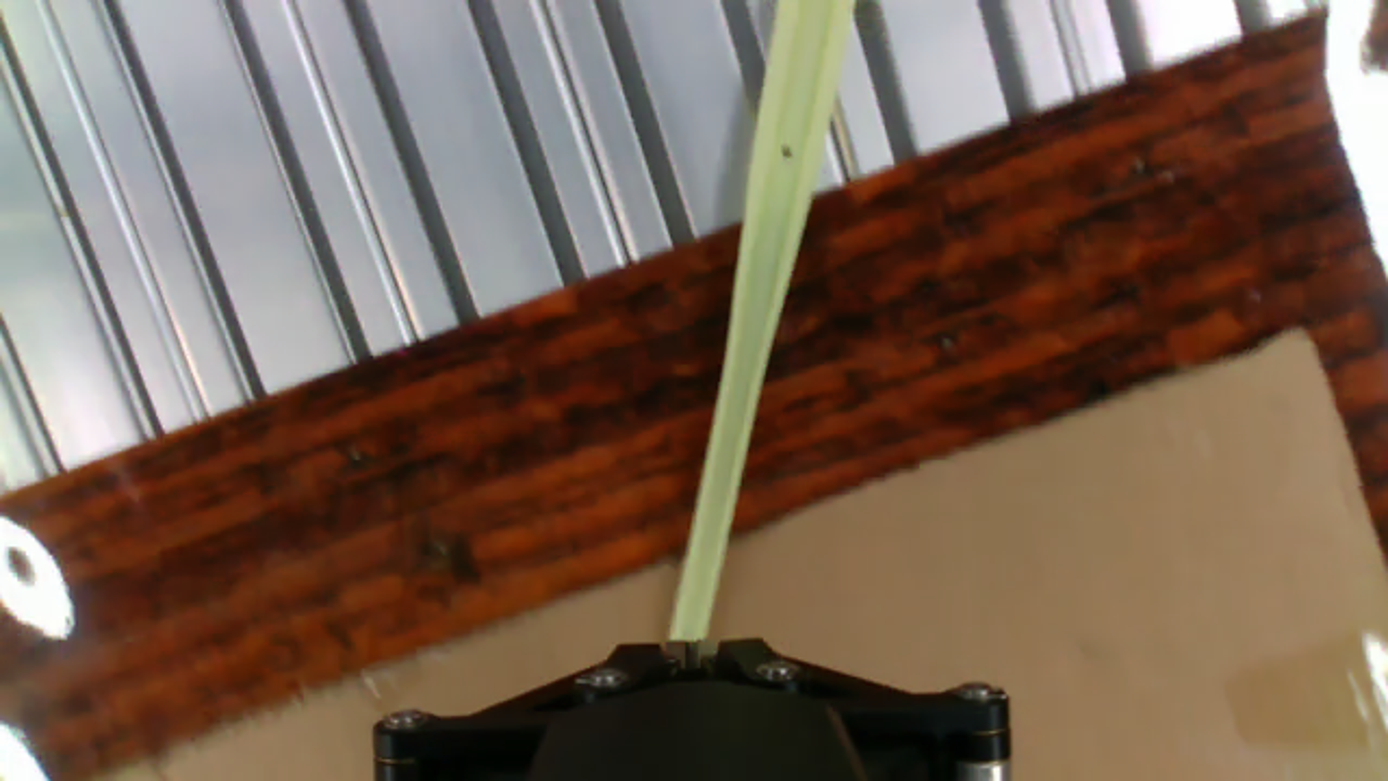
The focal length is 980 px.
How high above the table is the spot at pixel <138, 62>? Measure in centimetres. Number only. 0.0
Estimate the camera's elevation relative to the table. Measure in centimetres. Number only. 31.7
